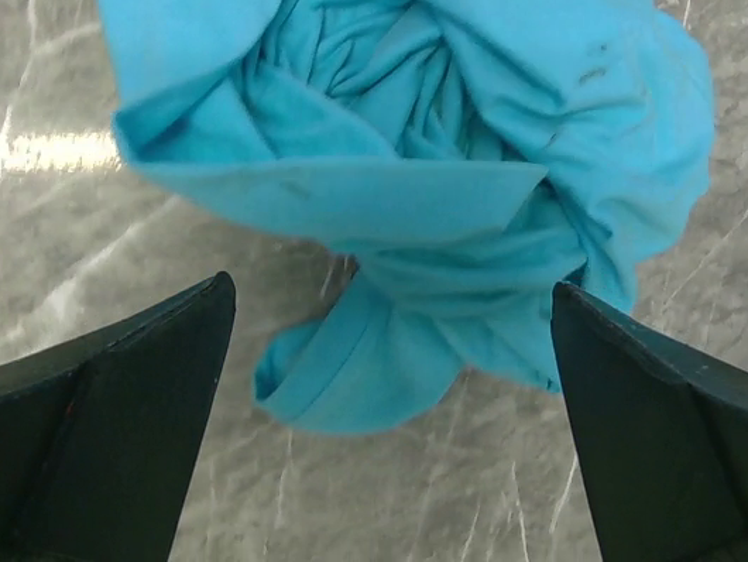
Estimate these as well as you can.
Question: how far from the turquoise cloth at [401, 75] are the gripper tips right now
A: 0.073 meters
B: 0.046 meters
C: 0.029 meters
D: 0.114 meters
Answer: D

